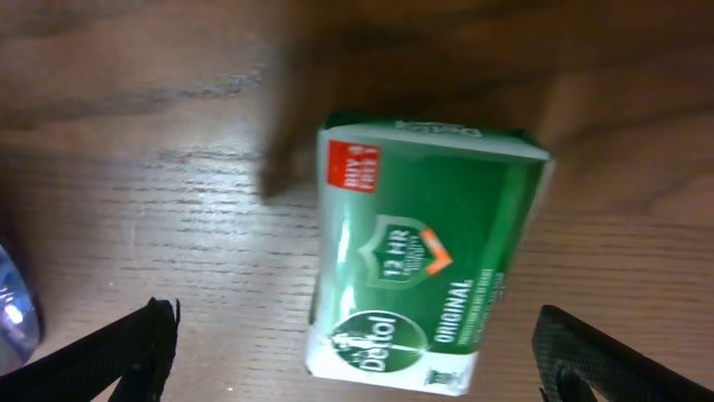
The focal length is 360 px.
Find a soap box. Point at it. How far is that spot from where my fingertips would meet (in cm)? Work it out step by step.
Where the fingertips would meet: at (352, 332), depth ≈ 9.5 cm
Soap box: at (424, 257), depth ≈ 9.2 cm
Ahead = object depth − fingertip depth = 9.2 − 9.5 = -0.3 cm
Right of the fingertips ≈ 1.8 cm
Down from the fingertips ≈ -2.0 cm
Total distance = √(ahead² + right² + down²) = √((-0.3)² + 1.8² + (-2.0)²) = 2.7 cm
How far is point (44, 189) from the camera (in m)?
0.124
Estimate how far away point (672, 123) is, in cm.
10.1
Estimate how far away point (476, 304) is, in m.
0.097
